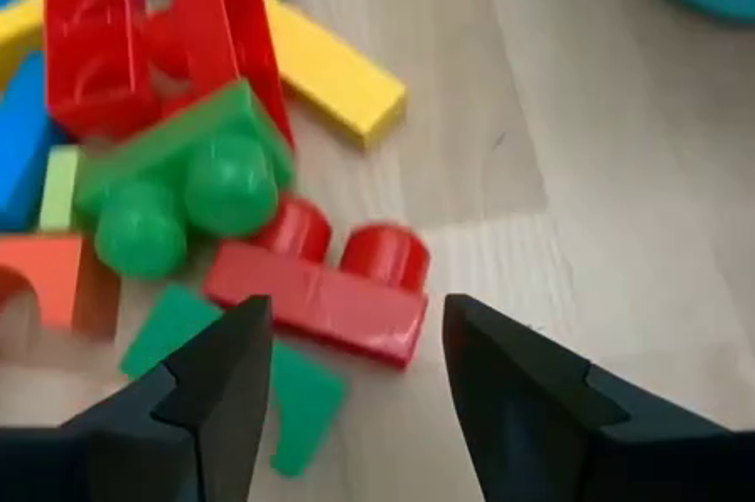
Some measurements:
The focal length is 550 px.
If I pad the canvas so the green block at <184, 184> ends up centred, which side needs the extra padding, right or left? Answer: Left
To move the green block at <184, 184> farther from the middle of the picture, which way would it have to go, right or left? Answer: Left
